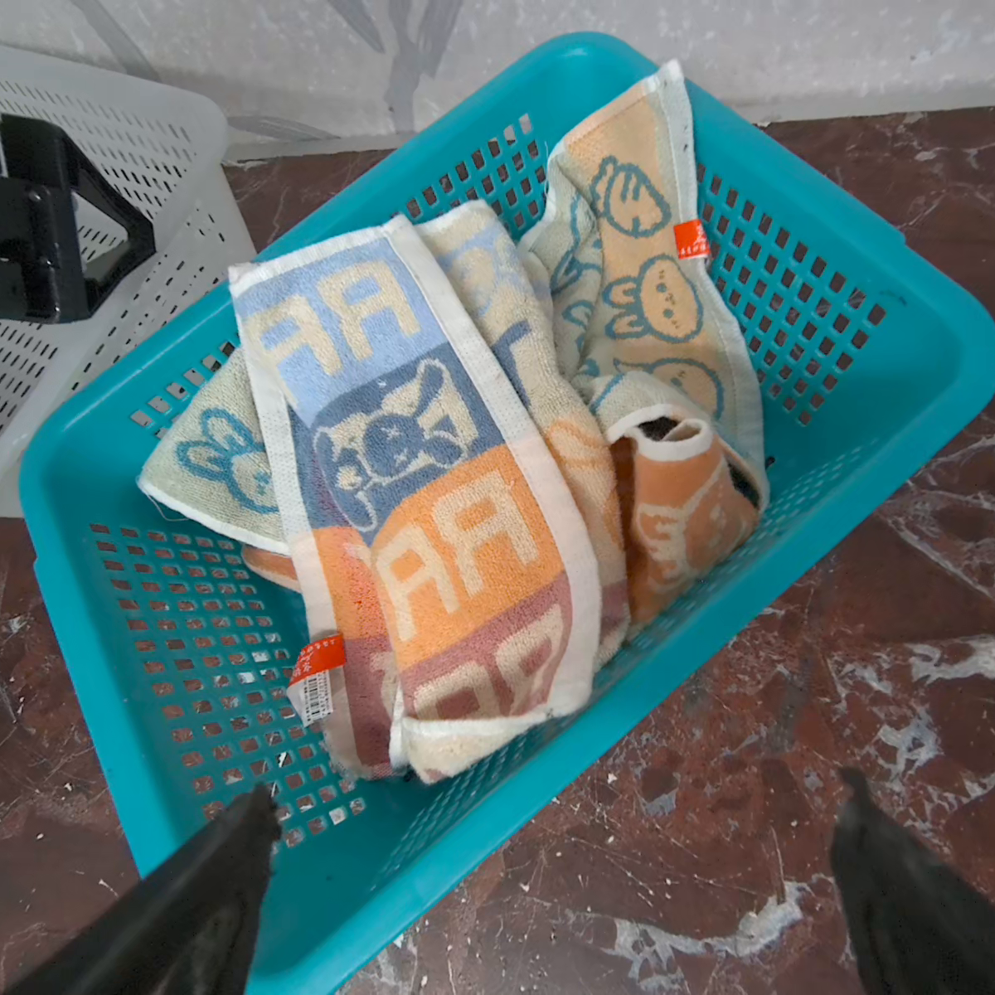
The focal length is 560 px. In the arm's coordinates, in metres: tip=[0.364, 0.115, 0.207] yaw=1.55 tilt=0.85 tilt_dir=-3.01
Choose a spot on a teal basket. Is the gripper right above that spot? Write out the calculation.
Teal basket: pixel (876, 350)
Spot straight below the gripper: (589, 778)
Error right in the picture ≈ 0.127 m
Error up in the picture ≈ 0.155 m
Picture right, in the arm's axes = (cos(yaw), sin(yaw)) = (cos(1.55), sin(1.55)) = (0.021, 1.000)
Picture up, in the arm's axes = (-sin(yaw), cos(yaw)) = (-1.000, 0.021)
Move = error right · picture right + error up · picture up = 0.127 · (0.021, 1.000) + 0.155 · (-1.000, 0.021) = (-0.152, 0.130) m
Goal = tip + move = (0.364, 0.115) + (-0.152, 0.130) = (0.212, 0.245) m
Length of the move = √((-0.152)² + 0.130²) = 0.200 m
Lined up (within 0.02 m)? 0.200 ≥ 0.02, so no
